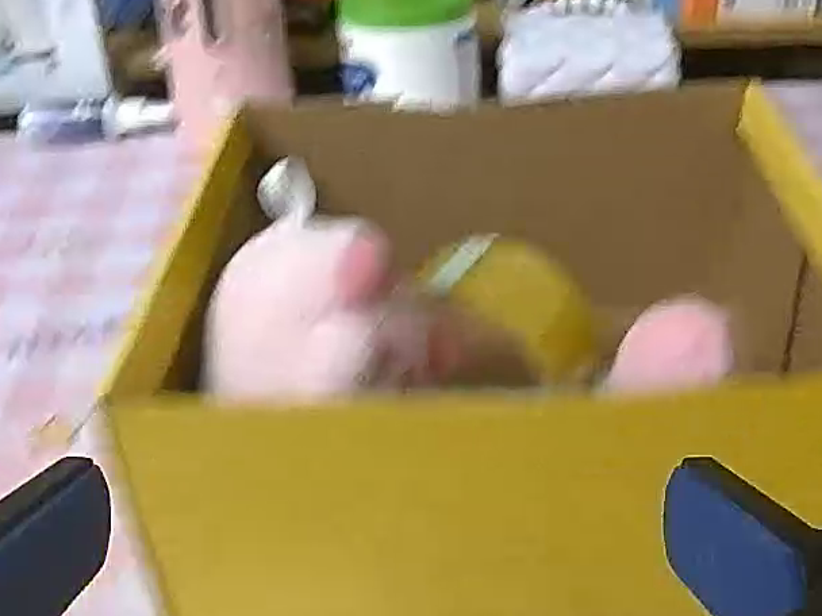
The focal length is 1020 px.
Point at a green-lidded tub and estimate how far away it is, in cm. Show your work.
Position in the image: (403, 38)
Edge pixels: (338, 40), (477, 40)
Size in the image = 477 − 338 = 139 px
Actual size ≈ 9.1 cm
Depth = focal length × actual size / size in the image = 1020 × 9.1 / 139 = 66.8 cm
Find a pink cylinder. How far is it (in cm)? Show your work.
Position in the image: (216, 8)
Edge pixels: (160, 35), (283, 15)
Size in the image = √((283 − 160)² + (35 − 15)²) = 125 px
Actual size ≈ 8.3 cm
Depth = focal length × actual size / size in the image = 1020 × 8.3 / 125 = 67.7 cm
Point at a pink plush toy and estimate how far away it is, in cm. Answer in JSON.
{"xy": [304, 312], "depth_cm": 31.0}
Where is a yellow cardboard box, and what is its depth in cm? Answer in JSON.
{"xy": [513, 484], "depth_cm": 27.5}
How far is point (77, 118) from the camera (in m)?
0.72
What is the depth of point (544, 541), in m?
0.29
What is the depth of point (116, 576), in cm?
36.3
